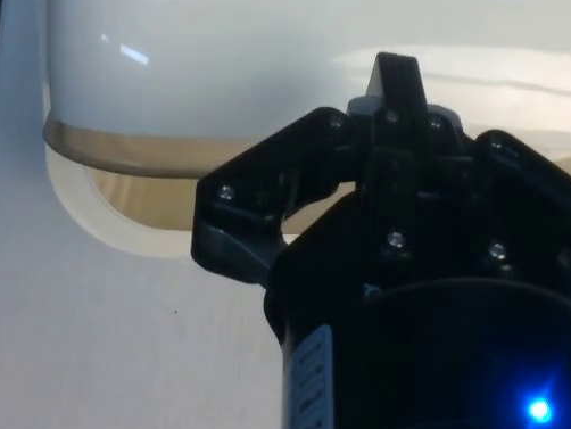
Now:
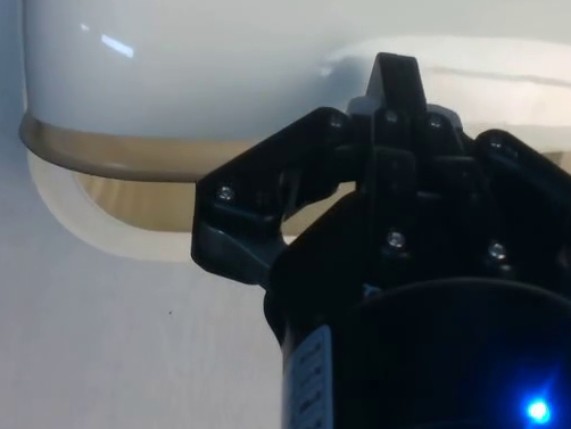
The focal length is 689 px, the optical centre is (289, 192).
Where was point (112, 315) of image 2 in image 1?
[118, 313]
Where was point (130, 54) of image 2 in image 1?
[145, 61]
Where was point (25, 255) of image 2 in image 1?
[36, 254]
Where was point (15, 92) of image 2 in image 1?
[29, 99]
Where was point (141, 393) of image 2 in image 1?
[145, 389]
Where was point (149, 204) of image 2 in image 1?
[157, 203]
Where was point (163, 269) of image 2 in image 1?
[167, 268]
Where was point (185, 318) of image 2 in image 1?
[189, 316]
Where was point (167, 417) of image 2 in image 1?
[170, 412]
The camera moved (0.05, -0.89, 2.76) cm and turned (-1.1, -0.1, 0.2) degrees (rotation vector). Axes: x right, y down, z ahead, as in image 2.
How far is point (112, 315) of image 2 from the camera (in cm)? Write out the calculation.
In image 1: (118, 313)
Lens distortion: small
Without the rotation = (118, 313) rotated by (1.1, 0.1, -0.2) degrees = (120, 300)
Disparity in y = 300 − 315 = -15 px
Pixels from centre = 300 − 192 = 108 px
Depth = (focal length × move down − pixels from centre × move ahead) / disparity = (689 × (-0.89) − 108 × 2.76) / (-15) = (-613.21 − 298.08) / (-15) = -911.29 / (-15) = 60.8 cm
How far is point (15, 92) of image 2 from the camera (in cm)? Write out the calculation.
In image 1: (29, 99)
Lens distortion: small
Without the rotation = (29, 99) rotated by (1.1, 0.1, -0.2) degrees = (29, 86)
Disparity in x = 29 − 15 = 14 px
Pixels from centre = 29 − 289 = -260 px
Depth = (focal length × move right − pixels from centre × move ahead) / disparity = (689 × 0.05 − (-260) × 2.76) / 14 = (34.45 − (-717.6)) / 14 = 752.05 / 14 = 53.7 cm
